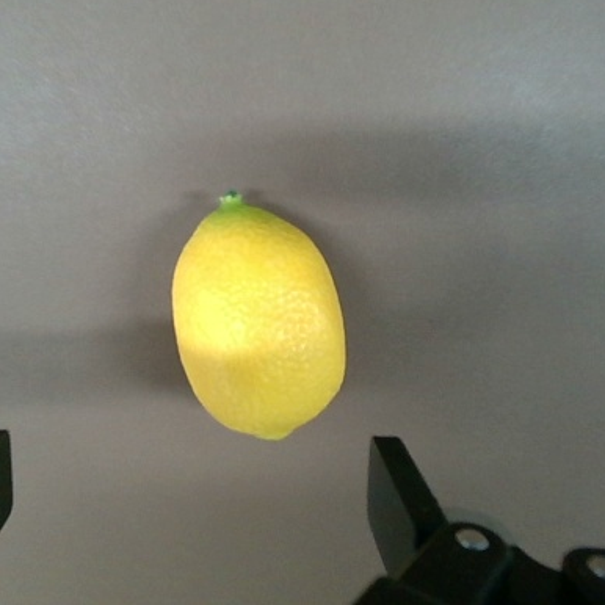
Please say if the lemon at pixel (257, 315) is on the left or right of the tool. Looks like right.
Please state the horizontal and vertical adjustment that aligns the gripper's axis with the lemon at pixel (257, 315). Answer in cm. It's 2.0 cm to the right and 3.2 cm up.
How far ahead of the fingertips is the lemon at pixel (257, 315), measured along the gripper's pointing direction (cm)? Still 4.1 cm.
